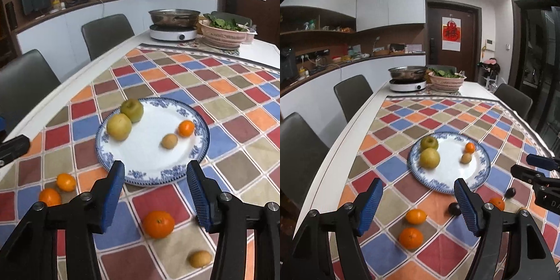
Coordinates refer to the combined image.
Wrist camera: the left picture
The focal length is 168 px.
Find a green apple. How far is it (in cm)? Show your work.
Position in the image: (132, 110)
Endpoints: (124, 101), (141, 116)
Apparent size = sqrt((141 - 124)**2 + (116 - 101)**2) = 23 px
Physical size ~ 4.8 cm
Depth = focal length * physical size / apparent size = 168 * 4.8 / 23 = 35.1 cm
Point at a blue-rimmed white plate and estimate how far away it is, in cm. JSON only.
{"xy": [104, 147], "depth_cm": 30.0}
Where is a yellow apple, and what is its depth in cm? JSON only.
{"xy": [119, 127], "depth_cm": 29.5}
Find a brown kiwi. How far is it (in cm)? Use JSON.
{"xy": [169, 141], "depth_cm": 29.0}
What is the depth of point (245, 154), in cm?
28.2
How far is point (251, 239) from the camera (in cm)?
16.8
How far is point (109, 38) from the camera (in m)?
0.872
